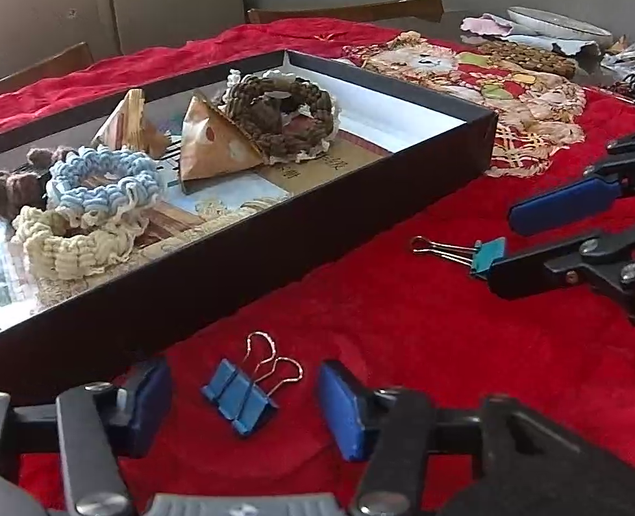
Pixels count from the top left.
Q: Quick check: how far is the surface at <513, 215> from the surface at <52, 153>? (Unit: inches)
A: around 10.2 in
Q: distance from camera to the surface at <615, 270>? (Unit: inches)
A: around 5.8 in
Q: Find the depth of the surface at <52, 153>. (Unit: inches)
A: around 9.9 in
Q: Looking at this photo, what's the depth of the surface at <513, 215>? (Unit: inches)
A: around 8.9 in
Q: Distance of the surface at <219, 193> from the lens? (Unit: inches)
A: around 10.5 in
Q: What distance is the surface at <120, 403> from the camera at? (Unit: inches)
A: around 3.9 in
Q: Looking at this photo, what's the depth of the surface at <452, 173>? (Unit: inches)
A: around 10.5 in
